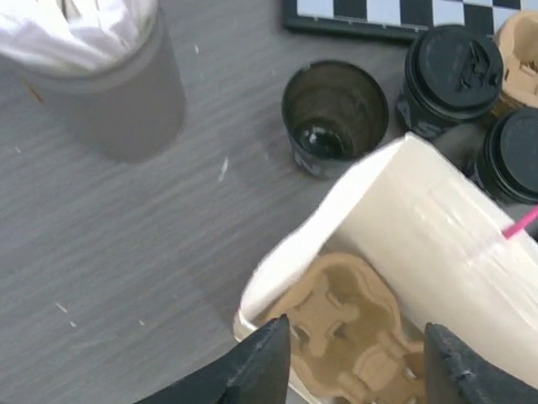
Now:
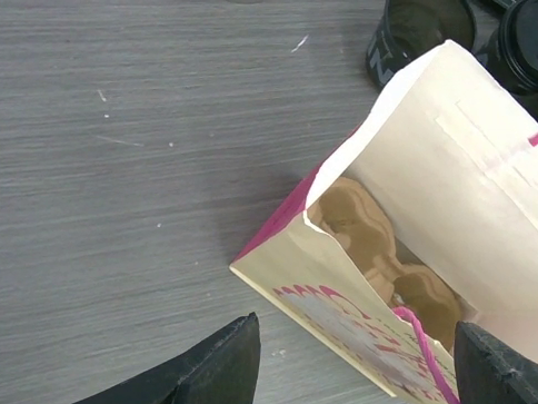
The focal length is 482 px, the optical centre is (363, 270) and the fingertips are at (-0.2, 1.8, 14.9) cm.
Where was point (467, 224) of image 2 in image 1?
[461, 308]
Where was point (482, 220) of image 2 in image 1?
[474, 307]
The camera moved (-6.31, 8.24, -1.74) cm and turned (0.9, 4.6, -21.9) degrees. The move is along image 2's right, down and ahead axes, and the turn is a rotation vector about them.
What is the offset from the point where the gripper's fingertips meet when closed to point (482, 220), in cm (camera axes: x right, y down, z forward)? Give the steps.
Match in image 1: (474, 307)
Lens distortion: small
Corrected for the turn = (474, 307) rotated by (-0.9, -4.6, 21.9) degrees = (412, 345)
Disparity in y = 345 − 220 = 125 px
Pixels from centre = 345 − 270 = 75 px
Depth = (focal length × move down − pixels from centre × move ahead) ÷ disparity = (482 × 8.24 − 75 × (-1.74)) ÷ 125 = (3971.68 − (-130.5)) ÷ 125 = 4102.18 ÷ 125 = 32.8 cm
Right of the camera = (x − centre x) × depth ÷ focal length = (482 − 363) × 32.8 ÷ 482 = 8.1 cm
Down from the camera = (y − centre y) × depth ÷ focal length = (220 − 270) × 32.8 ÷ 482 = -3.4 cm
From the fingertips = (right, down, depth) − fingertips = (8.1, -3.4, 32.8) − (-0.2, 1.8, 14.9) = (8.3, -5.2, 17.9) cm
Between the fingers? no
